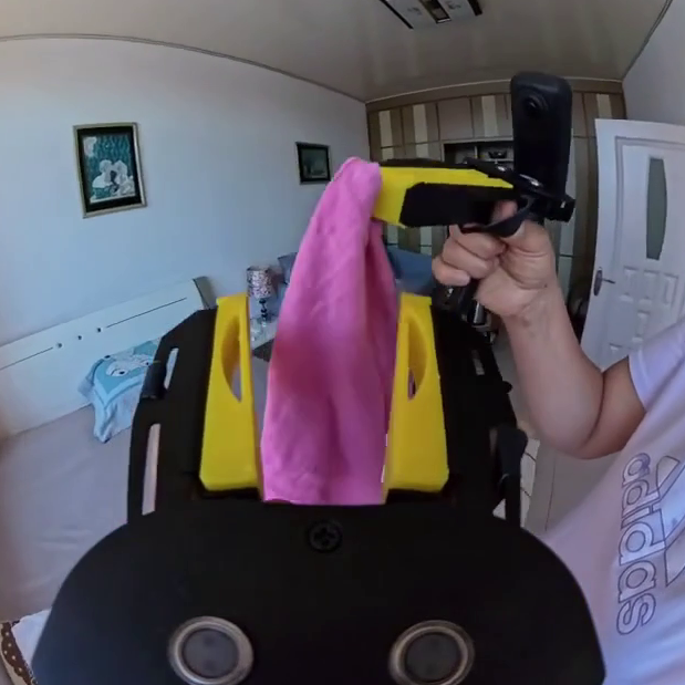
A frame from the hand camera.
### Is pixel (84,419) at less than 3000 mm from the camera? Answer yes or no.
yes

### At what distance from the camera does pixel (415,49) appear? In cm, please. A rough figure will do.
229 cm

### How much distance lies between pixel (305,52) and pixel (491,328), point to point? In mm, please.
3527 mm

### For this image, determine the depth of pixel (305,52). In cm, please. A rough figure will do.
226 cm

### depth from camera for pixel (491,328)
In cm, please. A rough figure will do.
311 cm

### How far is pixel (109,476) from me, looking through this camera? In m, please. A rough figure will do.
1.22 m

